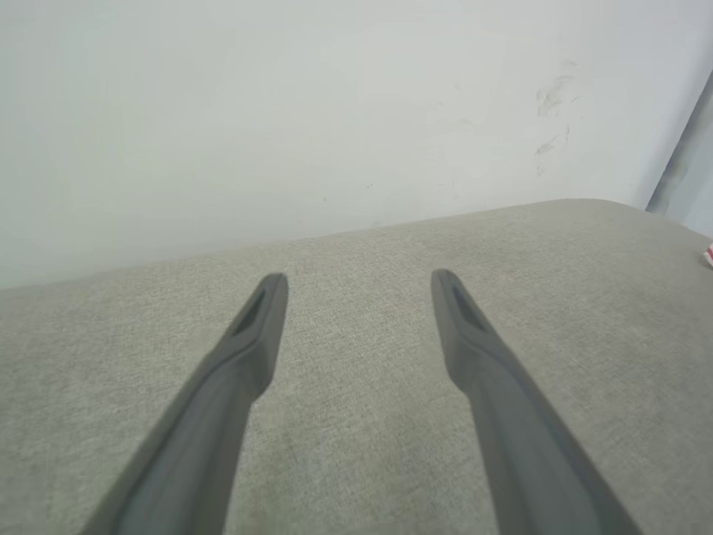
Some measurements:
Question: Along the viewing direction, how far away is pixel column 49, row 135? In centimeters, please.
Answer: Roughly 36.6 cm

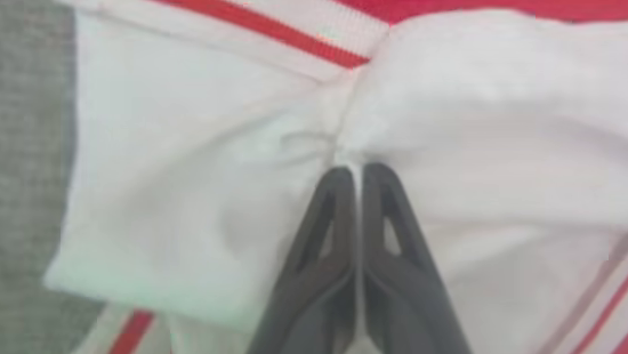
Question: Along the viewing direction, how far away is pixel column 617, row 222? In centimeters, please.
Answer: Roughly 13.0 cm

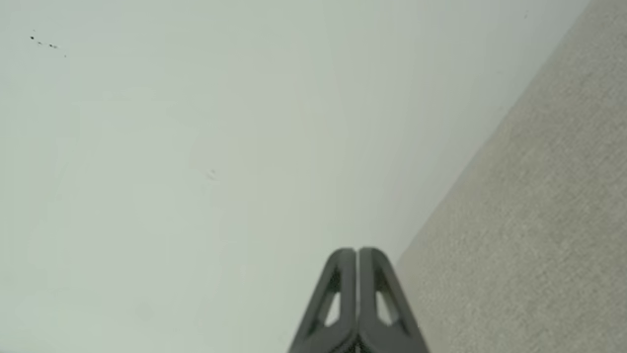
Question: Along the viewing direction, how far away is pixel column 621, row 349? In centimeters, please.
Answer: Roughly 18.8 cm

